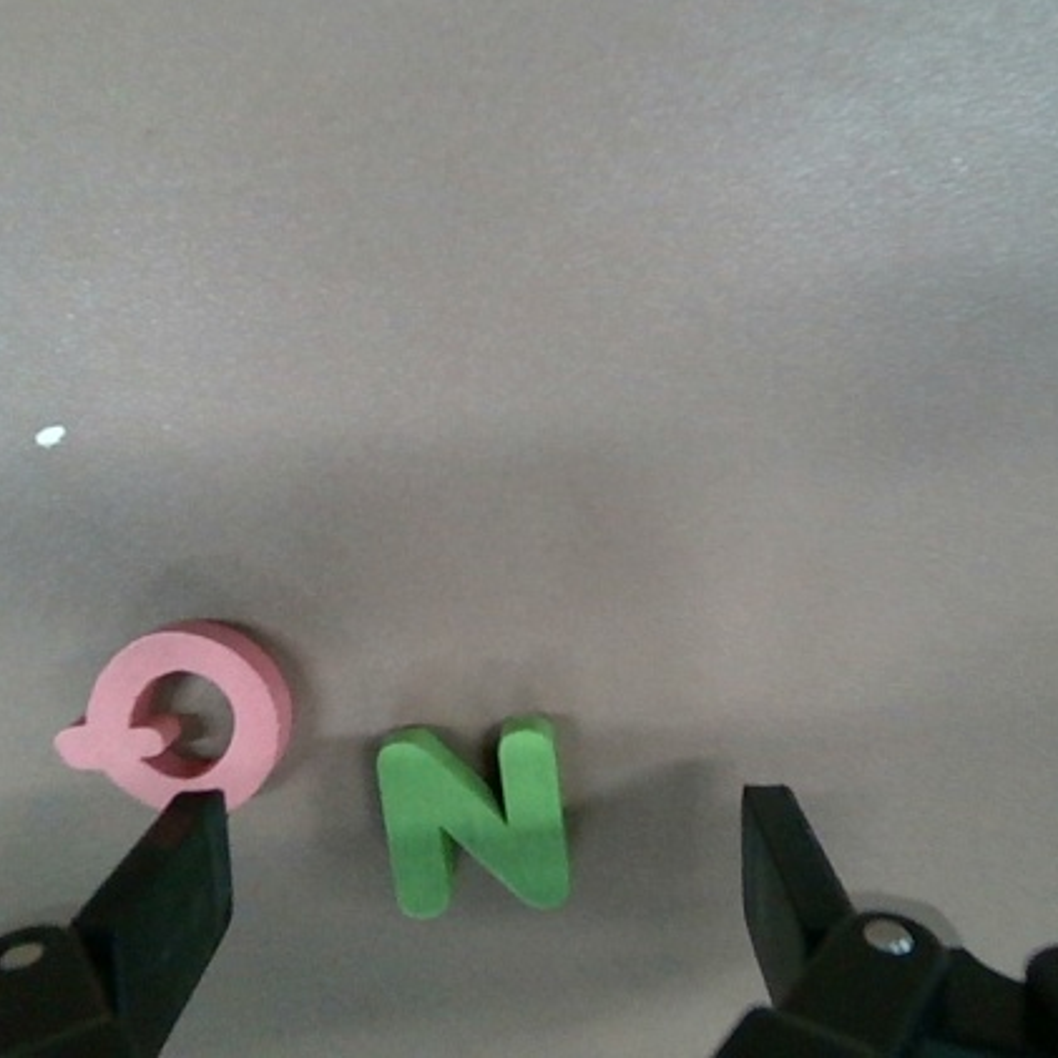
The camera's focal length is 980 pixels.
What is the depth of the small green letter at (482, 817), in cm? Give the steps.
Actual size ≈ 2.9 cm
Endpoints: (385, 827), (560, 810)
Size in the image = √((560 - 385)² + (827 - 810)²) = 176 px
Depth = focal length × actual size / size in the image = 980 × 2.9 / 176 = 16.1 cm
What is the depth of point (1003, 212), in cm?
15.2
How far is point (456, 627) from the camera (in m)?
0.17
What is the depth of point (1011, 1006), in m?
0.10
